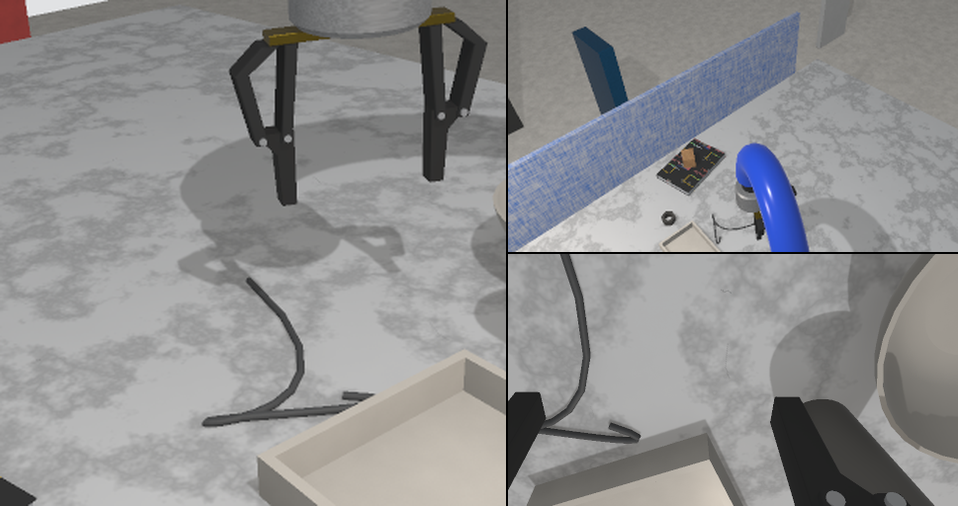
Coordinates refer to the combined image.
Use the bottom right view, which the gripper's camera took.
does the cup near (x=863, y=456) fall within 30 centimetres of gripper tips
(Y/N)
Y
